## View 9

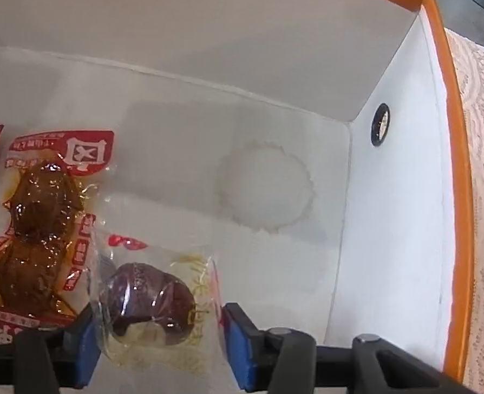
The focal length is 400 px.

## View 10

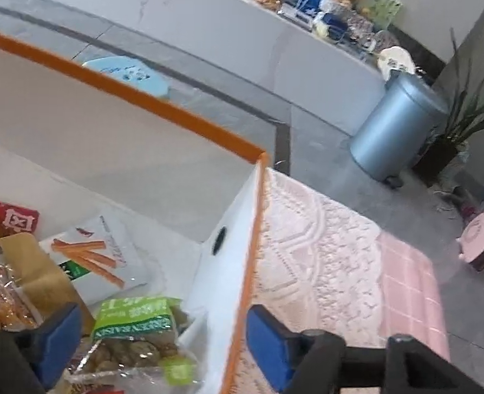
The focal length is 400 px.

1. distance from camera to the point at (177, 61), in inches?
58.9
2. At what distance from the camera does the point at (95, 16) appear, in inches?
58.5
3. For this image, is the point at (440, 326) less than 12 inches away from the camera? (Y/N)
N
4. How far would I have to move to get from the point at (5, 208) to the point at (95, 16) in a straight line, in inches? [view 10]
58.5
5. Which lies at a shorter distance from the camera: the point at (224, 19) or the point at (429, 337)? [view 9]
point at (429, 337)
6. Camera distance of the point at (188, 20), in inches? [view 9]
8.0
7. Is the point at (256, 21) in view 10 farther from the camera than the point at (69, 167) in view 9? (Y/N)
Y
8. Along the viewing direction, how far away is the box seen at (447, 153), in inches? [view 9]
5.1
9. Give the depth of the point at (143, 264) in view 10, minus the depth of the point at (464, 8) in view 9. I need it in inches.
-31.3
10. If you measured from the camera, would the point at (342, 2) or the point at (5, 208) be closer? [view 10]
point at (5, 208)
